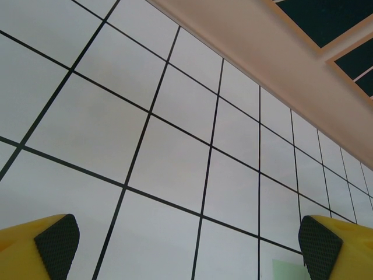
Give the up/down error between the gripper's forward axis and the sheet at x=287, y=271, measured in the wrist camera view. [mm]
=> 232 mm down
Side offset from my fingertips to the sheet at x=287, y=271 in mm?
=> 140 mm right
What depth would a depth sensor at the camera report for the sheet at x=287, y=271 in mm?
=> 320 mm
